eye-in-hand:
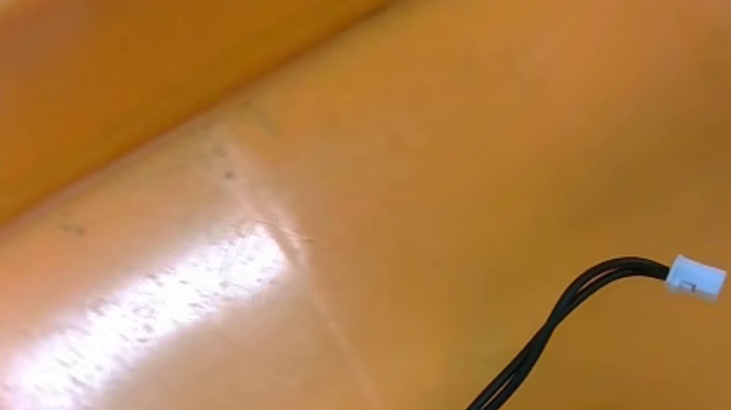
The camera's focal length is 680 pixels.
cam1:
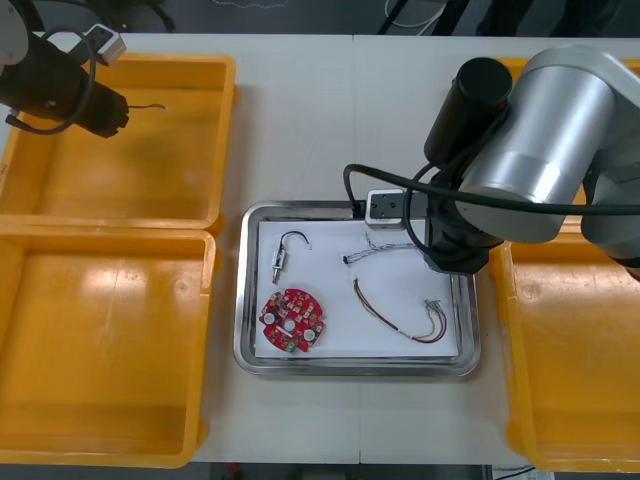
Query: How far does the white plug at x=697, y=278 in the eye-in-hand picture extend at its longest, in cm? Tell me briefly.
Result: 1.3 cm, roughly.
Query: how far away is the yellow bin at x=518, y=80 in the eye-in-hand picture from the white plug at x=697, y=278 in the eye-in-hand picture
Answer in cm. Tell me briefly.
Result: Straight line: 6.3 cm.
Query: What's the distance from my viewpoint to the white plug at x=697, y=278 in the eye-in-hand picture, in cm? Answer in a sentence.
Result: That's 16.0 cm.
